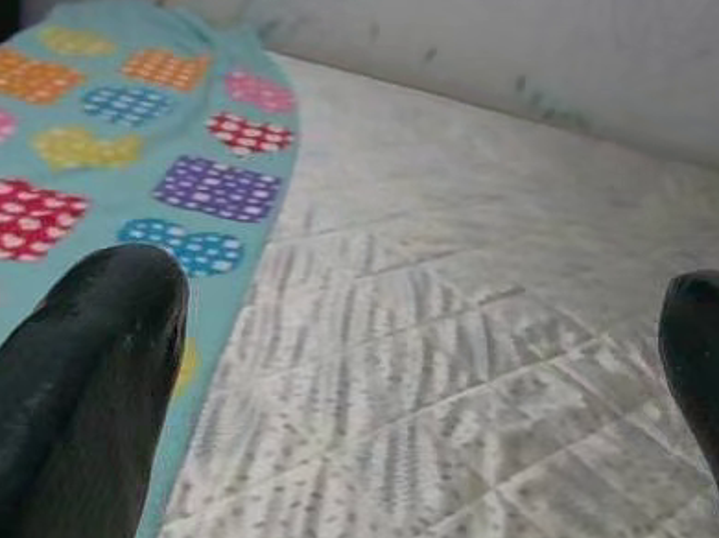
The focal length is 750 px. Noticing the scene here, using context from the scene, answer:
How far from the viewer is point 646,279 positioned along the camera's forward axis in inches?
38.26

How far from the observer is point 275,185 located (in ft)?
3.096

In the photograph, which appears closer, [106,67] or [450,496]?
[450,496]

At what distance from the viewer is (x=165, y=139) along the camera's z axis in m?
0.965

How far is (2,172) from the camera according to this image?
80.9 centimetres

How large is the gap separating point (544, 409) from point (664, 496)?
122mm

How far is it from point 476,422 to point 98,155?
544mm

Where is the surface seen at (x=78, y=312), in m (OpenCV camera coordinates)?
(-0.029, 0.005, 0.079)

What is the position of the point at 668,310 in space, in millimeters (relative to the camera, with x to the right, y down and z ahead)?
(44, 6, 105)

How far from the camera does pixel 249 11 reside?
1.403 metres

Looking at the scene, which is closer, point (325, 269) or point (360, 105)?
point (325, 269)

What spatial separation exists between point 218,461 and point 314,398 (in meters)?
0.108

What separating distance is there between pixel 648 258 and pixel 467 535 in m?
0.610

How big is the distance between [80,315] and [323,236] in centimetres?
78.4

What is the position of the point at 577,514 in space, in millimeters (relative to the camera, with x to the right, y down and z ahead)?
(172, 193, 588)

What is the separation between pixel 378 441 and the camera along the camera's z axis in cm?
60.8

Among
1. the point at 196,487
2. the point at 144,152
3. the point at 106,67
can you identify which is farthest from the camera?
the point at 106,67

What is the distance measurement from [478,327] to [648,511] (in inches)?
9.65

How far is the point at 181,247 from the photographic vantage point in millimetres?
772

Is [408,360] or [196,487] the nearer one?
[196,487]

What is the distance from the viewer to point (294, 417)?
60.8 centimetres

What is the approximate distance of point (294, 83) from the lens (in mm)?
1268

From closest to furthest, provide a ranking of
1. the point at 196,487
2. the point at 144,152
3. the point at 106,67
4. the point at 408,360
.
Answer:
the point at 196,487 → the point at 408,360 → the point at 144,152 → the point at 106,67
